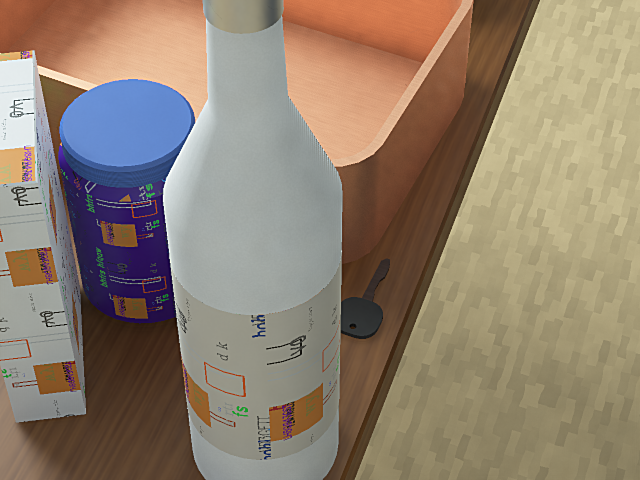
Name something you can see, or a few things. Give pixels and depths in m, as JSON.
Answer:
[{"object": "key", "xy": [364, 308], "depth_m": 0.794}]

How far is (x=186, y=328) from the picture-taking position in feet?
2.081

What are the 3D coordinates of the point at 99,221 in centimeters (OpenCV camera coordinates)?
(-11.3, -0.9, 72.6)

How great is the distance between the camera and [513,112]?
6.437 feet

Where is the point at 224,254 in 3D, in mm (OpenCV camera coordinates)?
(-39, 6, 575)

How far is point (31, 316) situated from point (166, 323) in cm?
12.0

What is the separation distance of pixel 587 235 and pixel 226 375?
1233 mm

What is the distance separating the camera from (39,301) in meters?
0.677

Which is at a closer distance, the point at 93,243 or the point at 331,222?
the point at 331,222

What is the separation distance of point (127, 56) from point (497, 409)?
2.704ft

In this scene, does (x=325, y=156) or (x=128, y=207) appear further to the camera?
(x=128, y=207)

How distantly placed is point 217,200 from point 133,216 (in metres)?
0.162

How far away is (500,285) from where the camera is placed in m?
1.750

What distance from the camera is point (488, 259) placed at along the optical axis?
5.837 feet

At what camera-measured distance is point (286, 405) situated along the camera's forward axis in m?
0.653

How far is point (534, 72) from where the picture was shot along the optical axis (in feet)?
6.622

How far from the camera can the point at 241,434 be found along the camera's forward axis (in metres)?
0.668

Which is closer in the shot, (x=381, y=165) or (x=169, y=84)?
(x=381, y=165)
